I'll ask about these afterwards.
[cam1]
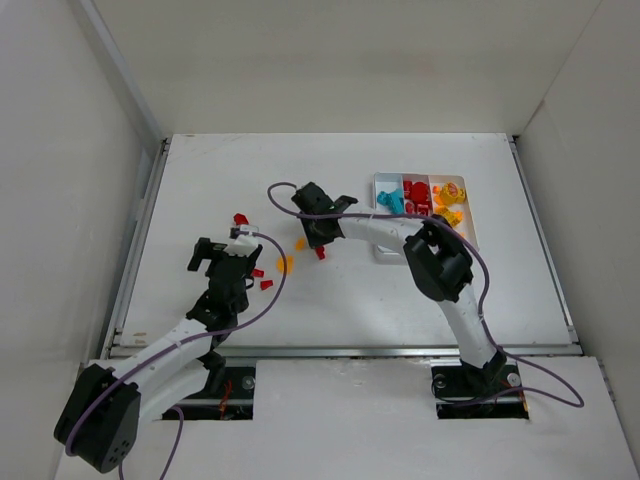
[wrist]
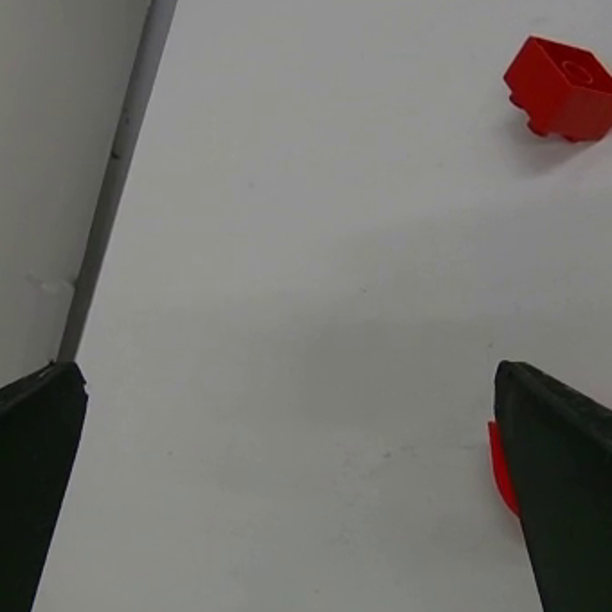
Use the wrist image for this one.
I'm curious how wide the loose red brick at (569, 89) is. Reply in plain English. Close to 43 mm.
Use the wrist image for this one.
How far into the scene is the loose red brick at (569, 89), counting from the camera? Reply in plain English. About 237 mm.
